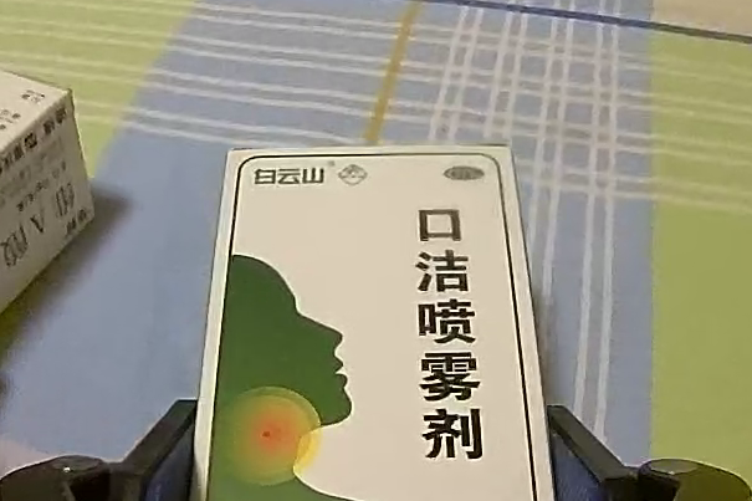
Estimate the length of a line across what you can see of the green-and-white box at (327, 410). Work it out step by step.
True size ≈ 5.0 cm
Edge pixels: (200, 403), (545, 424)
Size in the image = √((545 - 200)² + (424 - 403)²) = 346 px
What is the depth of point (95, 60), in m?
0.276
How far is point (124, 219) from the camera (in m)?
0.233
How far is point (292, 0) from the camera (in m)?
0.293
